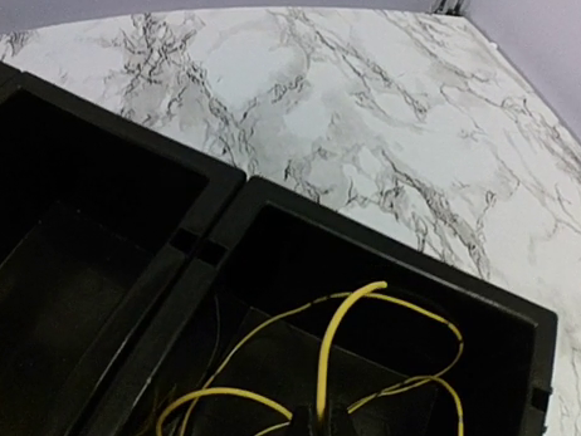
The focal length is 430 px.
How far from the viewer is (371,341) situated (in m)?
0.176

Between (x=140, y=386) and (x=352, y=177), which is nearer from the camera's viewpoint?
(x=140, y=386)

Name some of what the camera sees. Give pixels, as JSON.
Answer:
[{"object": "yellow cable", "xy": [323, 372]}]

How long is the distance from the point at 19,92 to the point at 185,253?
0.111 meters

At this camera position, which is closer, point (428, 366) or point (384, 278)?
point (384, 278)

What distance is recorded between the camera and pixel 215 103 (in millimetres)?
284

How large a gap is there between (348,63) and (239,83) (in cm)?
9.7

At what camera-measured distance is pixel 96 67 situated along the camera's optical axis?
11.48 inches

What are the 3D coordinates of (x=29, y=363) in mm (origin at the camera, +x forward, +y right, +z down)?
(165, -118, 66)

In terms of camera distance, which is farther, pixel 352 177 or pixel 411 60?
pixel 411 60

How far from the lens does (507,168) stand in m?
0.294

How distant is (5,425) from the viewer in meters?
0.146

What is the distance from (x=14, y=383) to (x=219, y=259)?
0.122 meters

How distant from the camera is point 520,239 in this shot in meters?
0.255

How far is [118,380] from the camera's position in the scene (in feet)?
0.327

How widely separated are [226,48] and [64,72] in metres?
0.129

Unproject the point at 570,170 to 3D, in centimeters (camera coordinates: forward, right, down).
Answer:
(30.9, 23.3, -3.9)

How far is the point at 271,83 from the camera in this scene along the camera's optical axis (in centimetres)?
30.6
